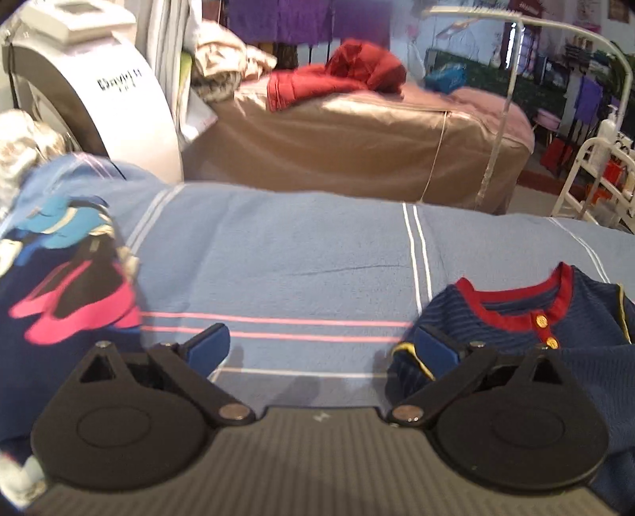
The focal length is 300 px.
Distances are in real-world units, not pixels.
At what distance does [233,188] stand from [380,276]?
23.4 cm

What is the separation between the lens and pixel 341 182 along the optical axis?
1.06 m

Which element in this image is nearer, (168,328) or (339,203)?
(168,328)

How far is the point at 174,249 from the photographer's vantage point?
29.0cm

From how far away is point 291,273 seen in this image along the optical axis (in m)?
0.28

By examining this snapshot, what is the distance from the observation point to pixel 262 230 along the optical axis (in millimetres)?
319

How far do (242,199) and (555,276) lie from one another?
41.8 cm

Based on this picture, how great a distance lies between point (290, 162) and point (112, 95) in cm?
70.8

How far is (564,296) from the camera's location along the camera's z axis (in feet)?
0.87

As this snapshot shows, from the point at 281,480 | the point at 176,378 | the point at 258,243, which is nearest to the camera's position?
the point at 281,480

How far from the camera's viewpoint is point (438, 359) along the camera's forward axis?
0.11 metres

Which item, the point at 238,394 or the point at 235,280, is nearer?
the point at 238,394

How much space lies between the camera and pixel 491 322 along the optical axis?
24.3 cm

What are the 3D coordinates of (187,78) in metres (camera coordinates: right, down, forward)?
(-0.515, -0.712, 0.873)

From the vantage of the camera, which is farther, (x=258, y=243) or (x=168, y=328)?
(x=258, y=243)

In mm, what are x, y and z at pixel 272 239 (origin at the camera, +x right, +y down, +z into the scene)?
(-53, -29, 311)

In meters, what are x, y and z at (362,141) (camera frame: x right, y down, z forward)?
(0.141, -0.452, 1.000)

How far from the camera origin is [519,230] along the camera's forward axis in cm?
36.5

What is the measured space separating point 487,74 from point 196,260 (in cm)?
339.4

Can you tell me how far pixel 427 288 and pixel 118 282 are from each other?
278 millimetres

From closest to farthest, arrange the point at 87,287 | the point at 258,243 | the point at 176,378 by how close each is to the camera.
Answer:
the point at 176,378
the point at 87,287
the point at 258,243

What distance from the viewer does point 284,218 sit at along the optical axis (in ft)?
1.11

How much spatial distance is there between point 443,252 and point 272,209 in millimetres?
206
